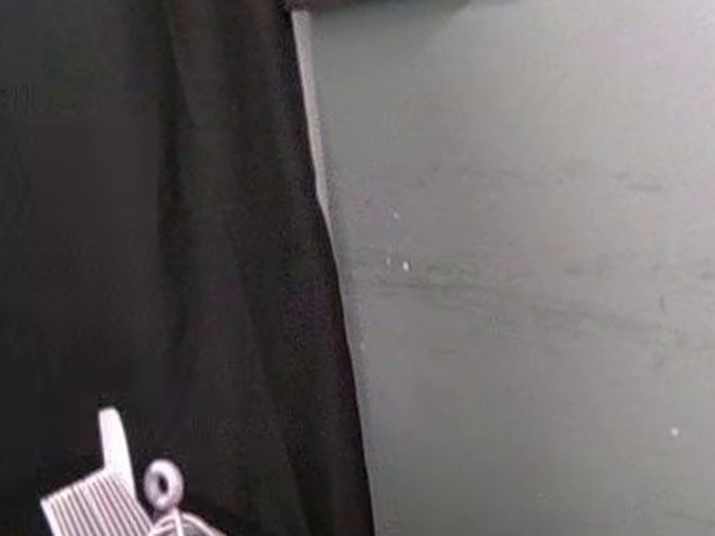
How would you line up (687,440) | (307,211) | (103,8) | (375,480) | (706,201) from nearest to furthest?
(706,201) → (687,440) → (103,8) → (307,211) → (375,480)

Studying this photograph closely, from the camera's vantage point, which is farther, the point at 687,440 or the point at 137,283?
the point at 137,283

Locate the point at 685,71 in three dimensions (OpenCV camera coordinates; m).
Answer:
(0.273, -0.163, 0.617)

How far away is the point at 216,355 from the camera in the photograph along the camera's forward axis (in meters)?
0.92

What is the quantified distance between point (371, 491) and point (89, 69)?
63.2 centimetres

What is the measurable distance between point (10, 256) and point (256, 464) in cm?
40.6

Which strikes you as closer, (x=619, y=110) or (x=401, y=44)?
(x=619, y=110)

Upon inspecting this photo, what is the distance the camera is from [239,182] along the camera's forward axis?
0.88m

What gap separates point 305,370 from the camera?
3.102ft

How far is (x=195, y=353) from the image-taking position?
910mm

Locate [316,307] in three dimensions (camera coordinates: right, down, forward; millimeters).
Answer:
(-50, 51, 929)

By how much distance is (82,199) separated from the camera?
0.81 metres

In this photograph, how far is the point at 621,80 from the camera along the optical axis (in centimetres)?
65.5

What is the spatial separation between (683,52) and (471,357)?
387 mm

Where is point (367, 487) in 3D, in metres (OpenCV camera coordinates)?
(0.015, 0.304, 1.011)

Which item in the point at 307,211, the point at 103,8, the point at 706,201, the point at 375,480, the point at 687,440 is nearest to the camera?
the point at 706,201

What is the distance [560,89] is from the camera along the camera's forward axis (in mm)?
695

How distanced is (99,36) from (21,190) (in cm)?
17.4

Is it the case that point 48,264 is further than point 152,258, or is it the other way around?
point 152,258

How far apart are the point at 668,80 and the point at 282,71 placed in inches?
16.85

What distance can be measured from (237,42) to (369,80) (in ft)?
0.50

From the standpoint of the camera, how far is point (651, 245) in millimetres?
670

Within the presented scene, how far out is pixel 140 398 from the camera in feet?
2.92
